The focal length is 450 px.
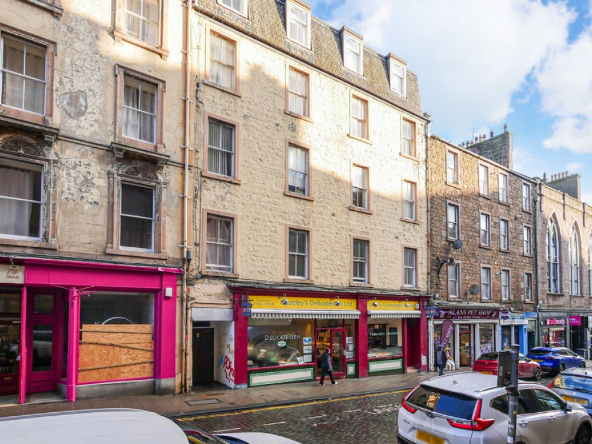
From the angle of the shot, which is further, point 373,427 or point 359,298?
point 359,298

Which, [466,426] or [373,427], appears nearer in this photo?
[466,426]

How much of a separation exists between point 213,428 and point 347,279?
35.0ft

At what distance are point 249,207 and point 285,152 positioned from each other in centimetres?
299

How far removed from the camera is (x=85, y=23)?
1404 centimetres

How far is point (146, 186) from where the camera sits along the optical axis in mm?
14887

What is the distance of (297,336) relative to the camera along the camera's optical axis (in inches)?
712

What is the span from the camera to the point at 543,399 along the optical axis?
26.1 feet

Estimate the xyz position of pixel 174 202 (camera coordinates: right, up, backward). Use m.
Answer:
(-4.11, 0.67, -15.25)

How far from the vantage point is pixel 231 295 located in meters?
16.1

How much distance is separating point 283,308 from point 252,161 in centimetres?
583

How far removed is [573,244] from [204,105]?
33.9 meters

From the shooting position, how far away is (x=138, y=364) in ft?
46.0

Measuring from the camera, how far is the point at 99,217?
1381cm

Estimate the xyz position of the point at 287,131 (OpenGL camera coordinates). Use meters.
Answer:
(-0.33, 3.78, -18.63)

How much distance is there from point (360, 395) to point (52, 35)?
1496 cm

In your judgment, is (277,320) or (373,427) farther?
(277,320)

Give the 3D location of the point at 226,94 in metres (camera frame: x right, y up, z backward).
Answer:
(-2.60, 4.79, -16.95)

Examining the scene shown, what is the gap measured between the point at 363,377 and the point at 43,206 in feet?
46.3

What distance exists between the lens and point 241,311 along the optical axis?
16.1 m

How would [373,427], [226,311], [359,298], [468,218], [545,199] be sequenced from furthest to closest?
[545,199], [468,218], [359,298], [226,311], [373,427]

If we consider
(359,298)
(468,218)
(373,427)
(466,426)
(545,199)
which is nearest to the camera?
(466,426)

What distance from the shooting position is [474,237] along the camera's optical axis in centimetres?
2656
